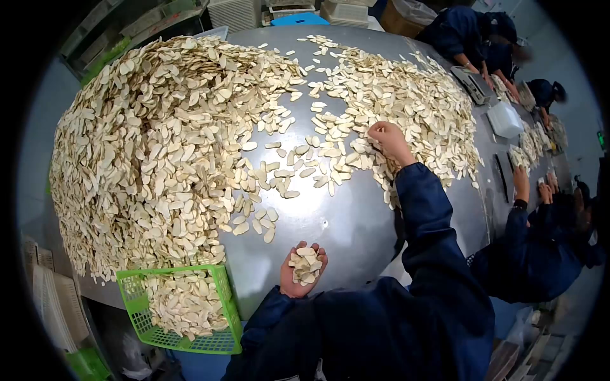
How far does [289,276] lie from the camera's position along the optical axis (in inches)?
15.58

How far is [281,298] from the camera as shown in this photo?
15.18 inches

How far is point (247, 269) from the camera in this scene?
1.422ft

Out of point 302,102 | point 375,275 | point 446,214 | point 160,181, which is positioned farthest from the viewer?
point 302,102

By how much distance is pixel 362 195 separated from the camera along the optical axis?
1.600 ft

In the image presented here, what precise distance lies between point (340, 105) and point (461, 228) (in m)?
0.56

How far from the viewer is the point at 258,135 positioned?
49.0 centimetres

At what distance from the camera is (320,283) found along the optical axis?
439 mm

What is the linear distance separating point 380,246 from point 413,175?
19.8 cm

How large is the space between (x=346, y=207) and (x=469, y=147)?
22.77 inches

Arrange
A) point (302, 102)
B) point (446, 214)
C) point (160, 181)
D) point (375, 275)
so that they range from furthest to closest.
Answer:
point (302, 102), point (375, 275), point (446, 214), point (160, 181)

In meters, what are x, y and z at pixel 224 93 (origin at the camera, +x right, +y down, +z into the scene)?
(-0.229, -0.272, 0.398)

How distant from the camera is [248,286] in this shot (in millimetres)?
424

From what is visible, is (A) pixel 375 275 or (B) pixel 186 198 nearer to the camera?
(B) pixel 186 198

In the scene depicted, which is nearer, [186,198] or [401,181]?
[186,198]

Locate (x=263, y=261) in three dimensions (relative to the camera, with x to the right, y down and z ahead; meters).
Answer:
(-0.124, 0.141, 0.441)

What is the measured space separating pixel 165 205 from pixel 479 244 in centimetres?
94.2

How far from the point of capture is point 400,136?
1.355 feet

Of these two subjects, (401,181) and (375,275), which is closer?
(401,181)

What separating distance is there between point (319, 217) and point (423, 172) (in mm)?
263

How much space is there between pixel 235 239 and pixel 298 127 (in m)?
0.34

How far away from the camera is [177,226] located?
35.2 cm

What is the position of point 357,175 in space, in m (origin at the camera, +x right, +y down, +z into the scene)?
(0.108, -0.068, 0.496)
